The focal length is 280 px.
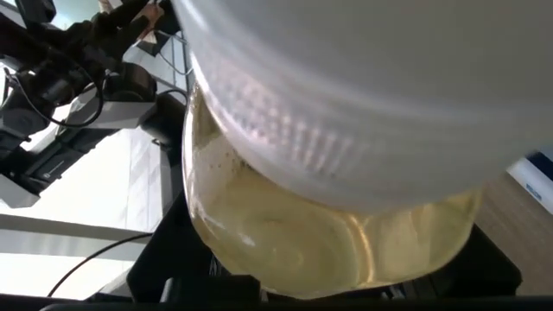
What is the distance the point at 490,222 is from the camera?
359 mm

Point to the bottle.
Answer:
(346, 233)
